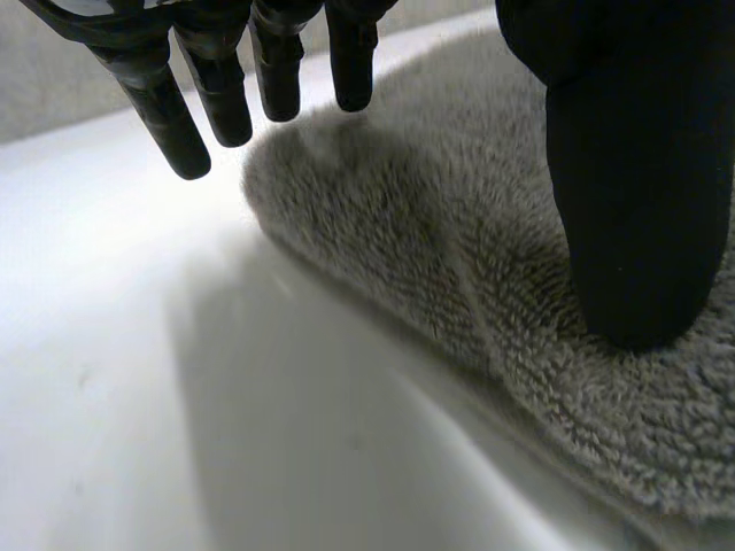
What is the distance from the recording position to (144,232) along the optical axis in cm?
36.7

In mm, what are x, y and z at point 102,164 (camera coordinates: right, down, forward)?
(-267, -115, 450)

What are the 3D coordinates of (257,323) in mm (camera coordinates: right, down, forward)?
(-71, 28, 290)

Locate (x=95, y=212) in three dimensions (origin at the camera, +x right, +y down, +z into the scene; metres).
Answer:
(-0.238, -0.058, 0.390)

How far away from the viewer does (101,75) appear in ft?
1.795

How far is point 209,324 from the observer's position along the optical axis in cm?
29.2

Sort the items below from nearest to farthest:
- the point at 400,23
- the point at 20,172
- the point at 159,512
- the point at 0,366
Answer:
the point at 159,512 < the point at 0,366 < the point at 20,172 < the point at 400,23

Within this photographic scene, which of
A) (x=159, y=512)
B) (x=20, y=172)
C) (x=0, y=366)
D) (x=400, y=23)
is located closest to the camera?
(x=159, y=512)

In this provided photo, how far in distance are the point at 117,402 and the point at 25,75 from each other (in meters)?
0.476

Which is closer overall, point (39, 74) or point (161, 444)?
point (161, 444)

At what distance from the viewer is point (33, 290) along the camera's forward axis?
1.061ft

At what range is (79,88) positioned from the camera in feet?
1.785

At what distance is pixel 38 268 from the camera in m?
0.341

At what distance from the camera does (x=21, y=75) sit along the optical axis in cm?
51.5

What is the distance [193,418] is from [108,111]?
494 mm

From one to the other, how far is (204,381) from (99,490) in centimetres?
7.1

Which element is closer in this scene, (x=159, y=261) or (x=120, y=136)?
(x=159, y=261)

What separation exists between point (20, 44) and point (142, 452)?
0.522 metres

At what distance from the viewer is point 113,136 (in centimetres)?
49.5

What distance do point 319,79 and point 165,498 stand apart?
49.2cm

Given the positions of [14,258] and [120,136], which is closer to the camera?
[14,258]

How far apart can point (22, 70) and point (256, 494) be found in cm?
57.0

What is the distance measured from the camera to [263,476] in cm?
22.0
